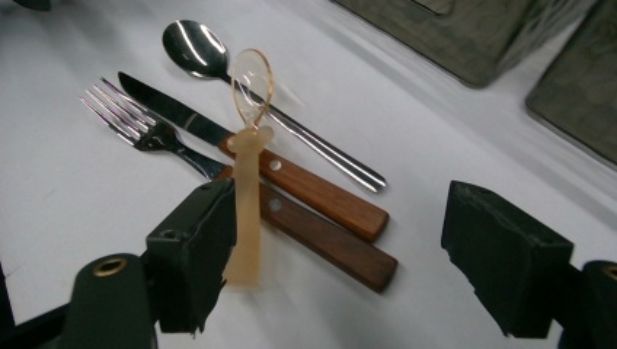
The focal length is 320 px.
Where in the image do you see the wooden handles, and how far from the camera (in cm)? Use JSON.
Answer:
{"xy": [320, 194], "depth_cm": 15.1}

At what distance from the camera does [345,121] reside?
0.19 m

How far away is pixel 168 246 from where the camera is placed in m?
0.06

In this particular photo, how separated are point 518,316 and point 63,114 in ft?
0.86

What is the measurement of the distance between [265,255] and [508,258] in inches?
4.04

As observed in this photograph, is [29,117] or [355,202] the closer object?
[355,202]

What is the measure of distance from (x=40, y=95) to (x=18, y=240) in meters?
0.11

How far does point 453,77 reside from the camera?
196 millimetres

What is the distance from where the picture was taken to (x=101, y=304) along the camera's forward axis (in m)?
0.05

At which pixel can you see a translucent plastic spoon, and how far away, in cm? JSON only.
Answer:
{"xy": [249, 197], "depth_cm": 14.3}

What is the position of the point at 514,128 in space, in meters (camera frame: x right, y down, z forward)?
(0.114, -0.025, 0.174)

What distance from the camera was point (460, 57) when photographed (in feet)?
0.60

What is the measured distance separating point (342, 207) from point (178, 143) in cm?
10.2

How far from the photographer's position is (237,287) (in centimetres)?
14.1

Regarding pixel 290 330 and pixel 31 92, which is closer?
pixel 290 330

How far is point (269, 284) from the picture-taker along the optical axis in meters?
0.14

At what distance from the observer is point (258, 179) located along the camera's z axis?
150mm

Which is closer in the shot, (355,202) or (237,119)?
(355,202)

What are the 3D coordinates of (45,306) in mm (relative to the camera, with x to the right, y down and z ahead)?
(-120, 61, 144)
